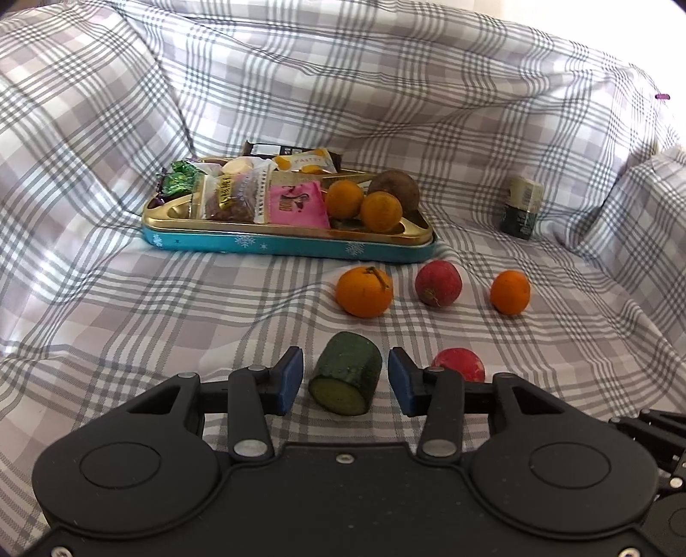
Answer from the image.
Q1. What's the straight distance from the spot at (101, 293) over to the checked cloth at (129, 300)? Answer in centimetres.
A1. That's roughly 3.1 cm.

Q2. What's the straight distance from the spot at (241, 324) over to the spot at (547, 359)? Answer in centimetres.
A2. That's roughly 25.4 cm.

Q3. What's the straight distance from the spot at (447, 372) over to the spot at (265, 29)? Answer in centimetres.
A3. That's roughly 47.7 cm.

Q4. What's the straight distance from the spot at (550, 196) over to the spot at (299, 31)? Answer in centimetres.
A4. That's roughly 47.1 cm.

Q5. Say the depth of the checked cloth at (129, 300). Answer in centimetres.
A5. It's about 20.8 cm away.

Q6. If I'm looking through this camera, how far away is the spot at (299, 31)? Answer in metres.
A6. Close to 0.349 m.

